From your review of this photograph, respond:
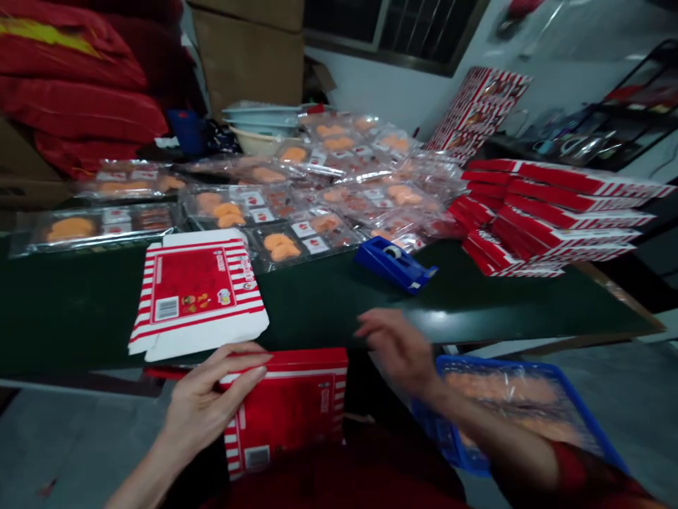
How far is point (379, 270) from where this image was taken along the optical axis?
1.391 feet

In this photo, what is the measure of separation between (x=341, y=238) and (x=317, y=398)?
0.358m

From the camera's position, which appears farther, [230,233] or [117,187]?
[117,187]

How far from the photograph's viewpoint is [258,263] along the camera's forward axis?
1.360 feet

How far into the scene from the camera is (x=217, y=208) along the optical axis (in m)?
0.491

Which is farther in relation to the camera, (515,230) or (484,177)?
(484,177)

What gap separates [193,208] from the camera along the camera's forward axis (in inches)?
19.43

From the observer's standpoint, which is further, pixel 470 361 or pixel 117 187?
pixel 470 361

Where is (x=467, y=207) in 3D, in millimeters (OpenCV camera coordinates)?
(325, -156, 564)

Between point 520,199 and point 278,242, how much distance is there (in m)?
0.466

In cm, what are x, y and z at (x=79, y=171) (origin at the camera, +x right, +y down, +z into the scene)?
(-111.4, -47.0, 99.0)

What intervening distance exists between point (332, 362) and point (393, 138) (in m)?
0.783

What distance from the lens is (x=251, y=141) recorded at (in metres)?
0.757

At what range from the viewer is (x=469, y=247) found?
54.5 cm

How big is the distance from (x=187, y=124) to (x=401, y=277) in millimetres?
879

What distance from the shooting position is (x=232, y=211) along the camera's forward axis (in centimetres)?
49.0

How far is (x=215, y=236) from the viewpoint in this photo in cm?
43.7

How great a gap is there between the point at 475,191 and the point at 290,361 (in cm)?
57.4

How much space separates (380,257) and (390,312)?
0.177m

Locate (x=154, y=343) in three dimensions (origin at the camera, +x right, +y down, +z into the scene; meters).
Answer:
(-0.228, 0.145, 0.277)

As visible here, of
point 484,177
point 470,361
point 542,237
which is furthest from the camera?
point 470,361

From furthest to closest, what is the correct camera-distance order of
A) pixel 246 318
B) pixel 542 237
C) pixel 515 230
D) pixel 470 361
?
pixel 470 361 > pixel 515 230 > pixel 542 237 > pixel 246 318

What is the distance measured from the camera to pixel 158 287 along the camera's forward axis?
1.111 feet
